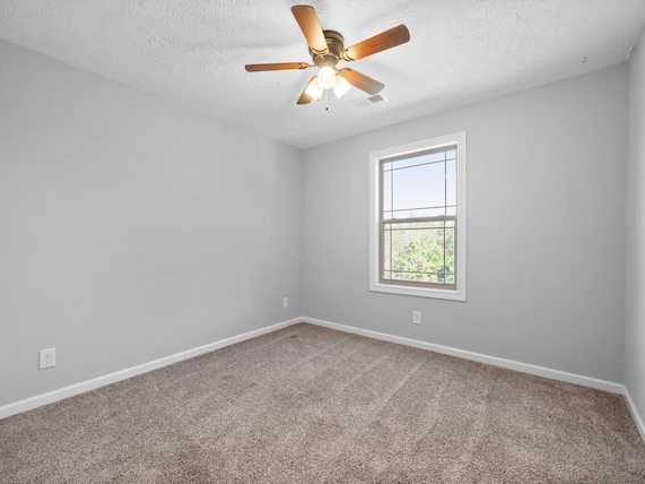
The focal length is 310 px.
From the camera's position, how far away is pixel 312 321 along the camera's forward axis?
438cm

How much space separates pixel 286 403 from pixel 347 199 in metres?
2.54

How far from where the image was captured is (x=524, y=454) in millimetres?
1770

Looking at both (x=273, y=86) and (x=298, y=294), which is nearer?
(x=273, y=86)

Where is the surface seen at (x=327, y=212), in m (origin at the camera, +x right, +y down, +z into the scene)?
(0.05, -0.41, 4.23)

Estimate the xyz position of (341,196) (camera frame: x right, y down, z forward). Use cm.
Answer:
(24, -60, 409)

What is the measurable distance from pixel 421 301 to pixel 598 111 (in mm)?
2187

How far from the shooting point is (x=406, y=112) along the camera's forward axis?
131 inches

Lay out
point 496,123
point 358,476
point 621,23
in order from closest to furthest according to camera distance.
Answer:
point 358,476 < point 621,23 < point 496,123

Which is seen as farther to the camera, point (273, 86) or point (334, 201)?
point (334, 201)

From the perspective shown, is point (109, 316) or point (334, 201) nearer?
point (109, 316)

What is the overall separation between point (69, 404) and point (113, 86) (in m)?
2.52

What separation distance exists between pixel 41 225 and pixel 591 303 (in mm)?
4248

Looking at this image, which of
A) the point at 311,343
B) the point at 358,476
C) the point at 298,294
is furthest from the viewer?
the point at 298,294

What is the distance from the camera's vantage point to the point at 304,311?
14.8 feet

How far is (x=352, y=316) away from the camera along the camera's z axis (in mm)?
3991

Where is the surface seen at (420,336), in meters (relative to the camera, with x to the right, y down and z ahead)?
(1.06, 1.03, 3.46)

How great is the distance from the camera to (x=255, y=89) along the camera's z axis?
2777 millimetres

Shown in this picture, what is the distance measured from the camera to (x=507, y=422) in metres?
2.07

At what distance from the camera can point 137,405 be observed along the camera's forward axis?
219cm

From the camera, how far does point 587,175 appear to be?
2595 millimetres

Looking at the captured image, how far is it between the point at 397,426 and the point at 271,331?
7.49 feet

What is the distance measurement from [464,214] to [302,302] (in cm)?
246
